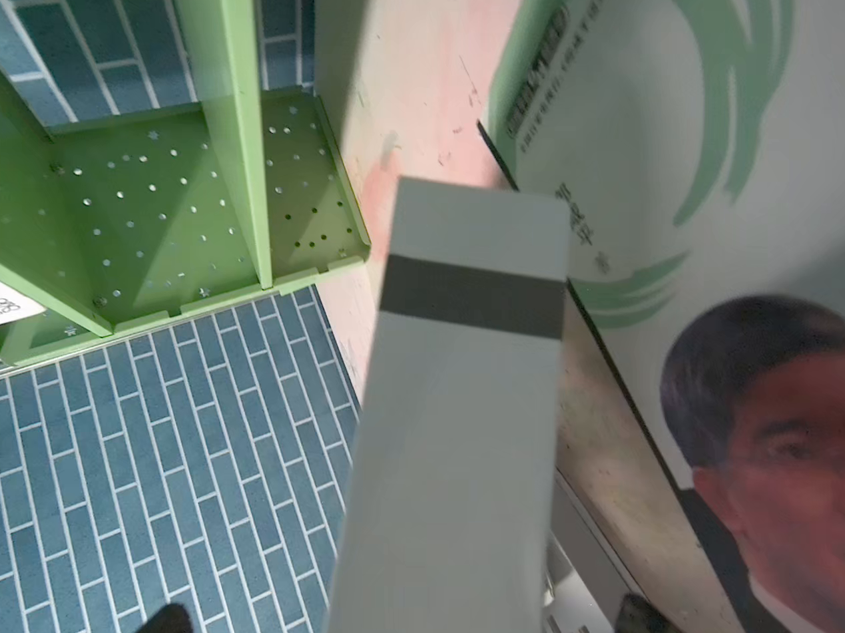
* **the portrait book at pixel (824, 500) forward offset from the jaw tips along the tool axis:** 0.8 in
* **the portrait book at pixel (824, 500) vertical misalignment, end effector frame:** Up by 0.5 in
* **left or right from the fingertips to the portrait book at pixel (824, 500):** Right
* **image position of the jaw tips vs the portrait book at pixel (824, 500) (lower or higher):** Lower
